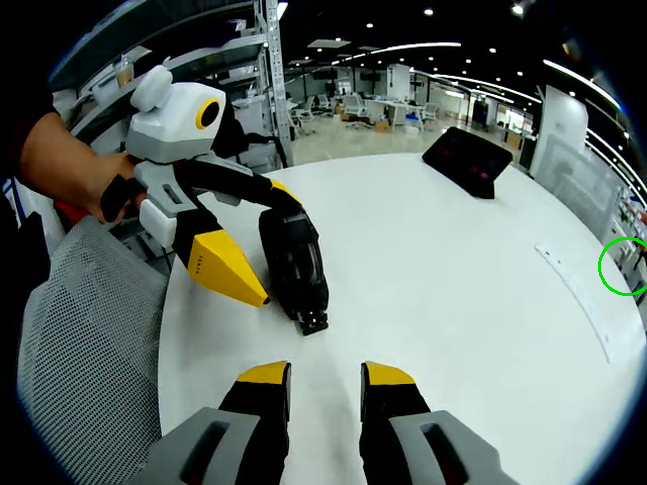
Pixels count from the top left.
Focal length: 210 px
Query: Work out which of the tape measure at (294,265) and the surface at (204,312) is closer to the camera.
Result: the tape measure at (294,265)
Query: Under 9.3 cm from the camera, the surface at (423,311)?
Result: no
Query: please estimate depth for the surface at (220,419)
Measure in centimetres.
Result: around 5.0 cm
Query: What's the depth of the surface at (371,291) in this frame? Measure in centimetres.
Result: around 21.5 cm
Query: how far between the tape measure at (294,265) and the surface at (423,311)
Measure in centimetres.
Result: around 13.3 cm
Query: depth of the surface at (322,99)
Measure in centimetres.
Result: around 415.5 cm
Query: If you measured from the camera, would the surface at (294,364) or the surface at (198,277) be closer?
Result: the surface at (198,277)
